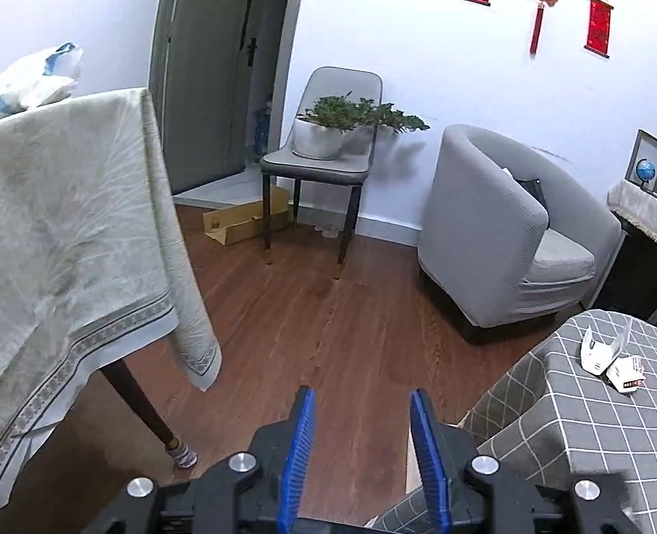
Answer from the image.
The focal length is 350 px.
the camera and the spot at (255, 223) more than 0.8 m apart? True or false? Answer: true
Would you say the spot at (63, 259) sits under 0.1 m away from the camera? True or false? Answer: false
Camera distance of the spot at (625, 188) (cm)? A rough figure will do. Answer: 127 cm
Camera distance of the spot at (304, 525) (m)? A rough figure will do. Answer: 0.36 m
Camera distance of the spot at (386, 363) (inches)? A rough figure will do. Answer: 40 in
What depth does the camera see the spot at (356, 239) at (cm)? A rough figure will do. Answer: 178 cm
